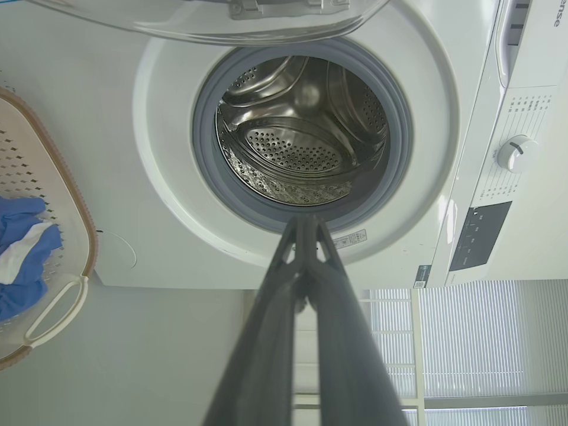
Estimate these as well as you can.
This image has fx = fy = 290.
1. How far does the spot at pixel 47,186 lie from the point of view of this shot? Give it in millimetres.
457 millimeters
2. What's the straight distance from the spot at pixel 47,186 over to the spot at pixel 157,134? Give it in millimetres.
173 millimeters
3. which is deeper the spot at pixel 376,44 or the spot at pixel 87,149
the spot at pixel 87,149
